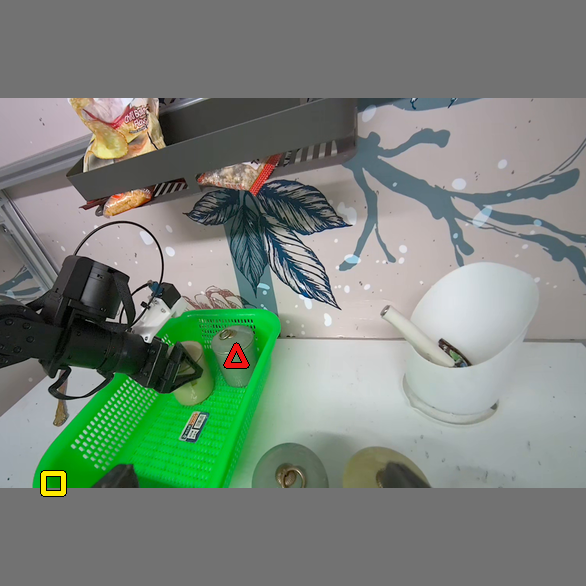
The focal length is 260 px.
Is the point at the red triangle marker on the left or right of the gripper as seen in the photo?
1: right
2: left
2
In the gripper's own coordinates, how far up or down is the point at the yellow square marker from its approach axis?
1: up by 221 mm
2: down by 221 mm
2
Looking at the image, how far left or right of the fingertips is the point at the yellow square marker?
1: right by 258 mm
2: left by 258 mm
2
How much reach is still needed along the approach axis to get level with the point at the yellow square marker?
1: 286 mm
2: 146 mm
2
